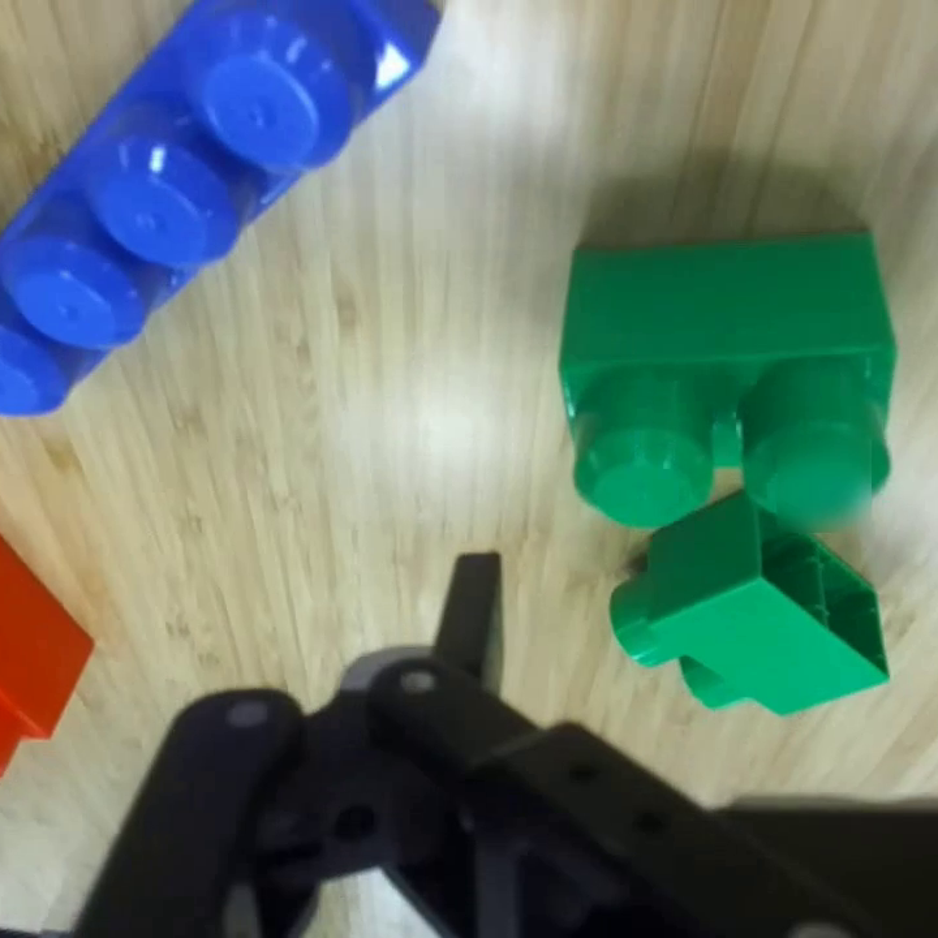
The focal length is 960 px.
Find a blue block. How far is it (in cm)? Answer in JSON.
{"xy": [245, 99], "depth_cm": 15.0}
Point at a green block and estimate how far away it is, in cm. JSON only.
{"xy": [726, 336], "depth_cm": 17.9}
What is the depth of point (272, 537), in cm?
29.7
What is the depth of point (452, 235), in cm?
20.9
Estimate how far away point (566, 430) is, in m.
0.251
